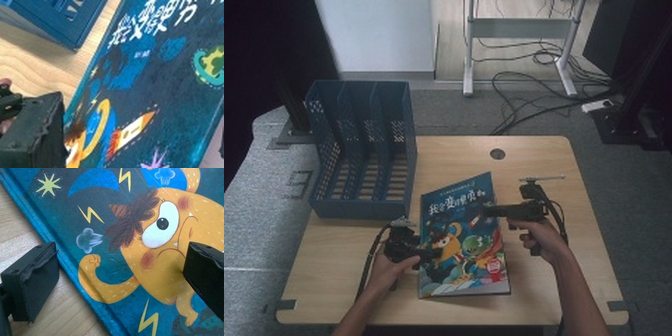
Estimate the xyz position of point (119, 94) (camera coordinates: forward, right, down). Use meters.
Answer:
(0.209, 0.005, 0.007)

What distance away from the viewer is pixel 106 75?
25.3 centimetres

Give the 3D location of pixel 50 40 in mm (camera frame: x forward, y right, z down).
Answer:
(358, -68, -48)

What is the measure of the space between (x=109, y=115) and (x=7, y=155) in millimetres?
140

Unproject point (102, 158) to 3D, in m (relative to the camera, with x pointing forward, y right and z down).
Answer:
(0.186, -0.006, 0.044)

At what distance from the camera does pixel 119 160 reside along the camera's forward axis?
16.6 centimetres

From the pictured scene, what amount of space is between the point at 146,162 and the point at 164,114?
2.3cm

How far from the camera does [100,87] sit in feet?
0.826

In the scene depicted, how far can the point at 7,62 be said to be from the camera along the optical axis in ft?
1.425

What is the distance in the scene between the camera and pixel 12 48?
443 mm

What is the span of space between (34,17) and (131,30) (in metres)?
0.104

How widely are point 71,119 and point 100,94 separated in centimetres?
5.0

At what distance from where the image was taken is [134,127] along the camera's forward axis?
0.555 feet

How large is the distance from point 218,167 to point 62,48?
0.745ft

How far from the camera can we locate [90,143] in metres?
0.214

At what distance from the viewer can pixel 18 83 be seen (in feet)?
1.295

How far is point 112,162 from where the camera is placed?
17.1 cm
